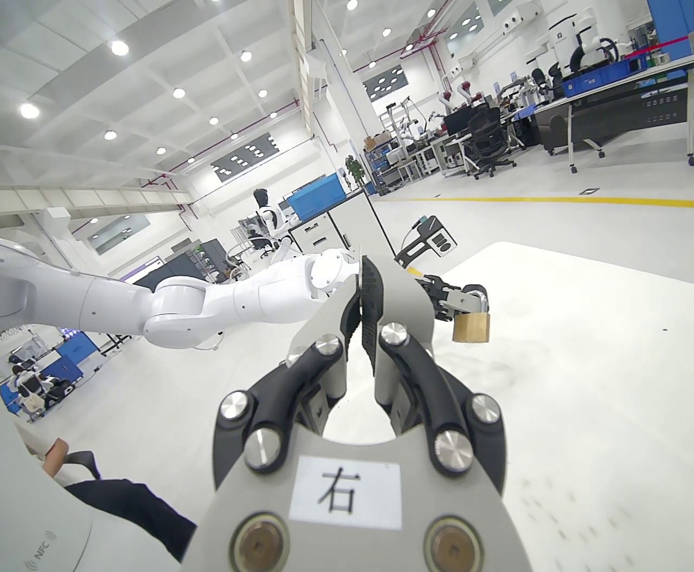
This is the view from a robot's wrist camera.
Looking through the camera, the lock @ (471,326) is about 30.4 cm away.
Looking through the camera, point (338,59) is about 502.6 cm away.
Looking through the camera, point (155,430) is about 217.5 cm away.
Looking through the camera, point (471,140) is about 447.4 cm away.
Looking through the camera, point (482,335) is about 30.1 cm away.
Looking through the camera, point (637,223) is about 152.2 cm away.
